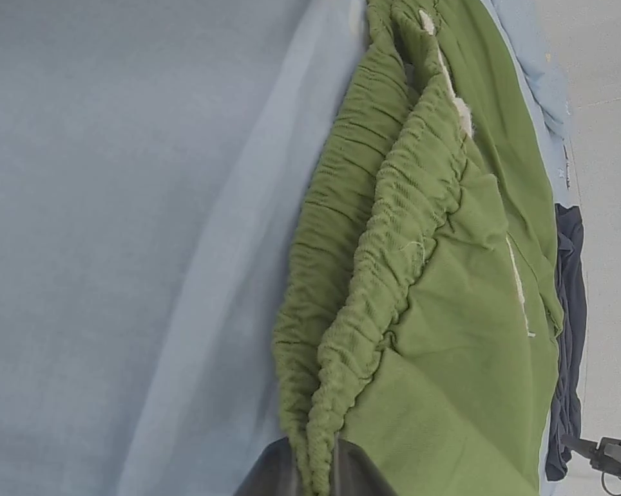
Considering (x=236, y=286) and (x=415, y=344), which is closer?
(x=236, y=286)

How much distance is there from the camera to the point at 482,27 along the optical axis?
0.581 ft

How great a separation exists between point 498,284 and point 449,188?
0.150 ft

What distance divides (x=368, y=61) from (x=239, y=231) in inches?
3.43

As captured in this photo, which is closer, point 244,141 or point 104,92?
point 104,92

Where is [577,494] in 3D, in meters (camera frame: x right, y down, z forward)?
(0.728, 0.657, 0.604)

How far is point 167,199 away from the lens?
0.243ft

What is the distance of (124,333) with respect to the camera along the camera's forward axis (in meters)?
0.064

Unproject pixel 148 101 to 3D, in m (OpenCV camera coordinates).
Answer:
(-0.039, -0.036, 0.073)

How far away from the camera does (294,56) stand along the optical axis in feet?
0.353

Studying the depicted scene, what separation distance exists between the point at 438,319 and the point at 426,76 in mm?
95

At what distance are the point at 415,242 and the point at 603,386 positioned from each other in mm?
1055

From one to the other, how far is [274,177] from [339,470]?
8.0cm

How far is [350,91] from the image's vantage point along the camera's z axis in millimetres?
115

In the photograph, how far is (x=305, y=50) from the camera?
0.112m

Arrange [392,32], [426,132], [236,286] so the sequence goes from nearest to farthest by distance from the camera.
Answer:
[236,286]
[426,132]
[392,32]

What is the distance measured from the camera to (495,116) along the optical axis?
0.630 ft

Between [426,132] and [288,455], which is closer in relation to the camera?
[288,455]

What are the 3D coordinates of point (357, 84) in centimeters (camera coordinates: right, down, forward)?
(1.7, -6.1, 11.6)

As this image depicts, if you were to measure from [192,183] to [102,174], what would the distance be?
0.070 ft

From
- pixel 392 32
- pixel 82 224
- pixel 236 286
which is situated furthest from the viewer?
pixel 392 32

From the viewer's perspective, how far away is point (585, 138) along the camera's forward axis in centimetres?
98.7

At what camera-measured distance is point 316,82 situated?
11.4 cm
